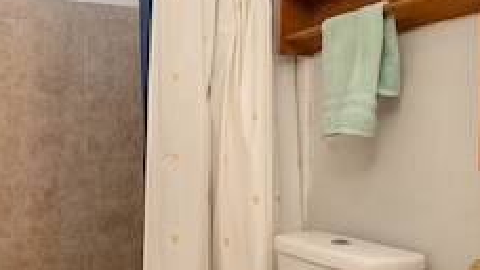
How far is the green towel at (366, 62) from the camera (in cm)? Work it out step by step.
Opposite edges: (363, 6), (364, 138)
Physical size ≈ 35.1 cm
Apparent size = √((364 − 363)² + (138 − 6)²) = 132 px
Focal length ≈ 540 px
Depth = focal length × physical size / apparent size = 540 × 35.1 / 132 = 143.6 cm
